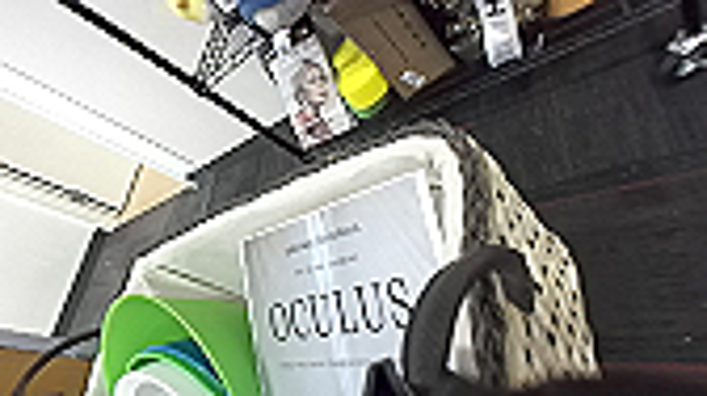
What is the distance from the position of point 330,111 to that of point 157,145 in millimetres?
1164

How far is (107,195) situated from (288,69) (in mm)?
2441

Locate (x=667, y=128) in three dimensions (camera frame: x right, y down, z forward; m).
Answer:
(0.632, -0.142, 0.711)

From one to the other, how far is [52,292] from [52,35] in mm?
2091

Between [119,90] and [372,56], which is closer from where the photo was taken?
[372,56]

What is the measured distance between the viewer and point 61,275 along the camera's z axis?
8.635ft

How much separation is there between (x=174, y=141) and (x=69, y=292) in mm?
1776

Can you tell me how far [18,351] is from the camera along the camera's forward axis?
1186 millimetres

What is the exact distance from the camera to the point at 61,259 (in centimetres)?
264.0

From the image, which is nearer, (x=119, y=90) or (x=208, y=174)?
(x=119, y=90)

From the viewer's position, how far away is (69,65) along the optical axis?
1.38 meters

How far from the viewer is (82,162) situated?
8.755 ft

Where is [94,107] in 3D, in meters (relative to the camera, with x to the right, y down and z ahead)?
(-1.072, -0.405, 1.577)

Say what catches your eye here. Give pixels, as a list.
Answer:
- white box [342, 288]

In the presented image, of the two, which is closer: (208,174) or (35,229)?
(208,174)

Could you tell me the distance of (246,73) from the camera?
1380 mm

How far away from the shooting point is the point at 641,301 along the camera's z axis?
2.079 ft

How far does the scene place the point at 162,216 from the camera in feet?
7.62
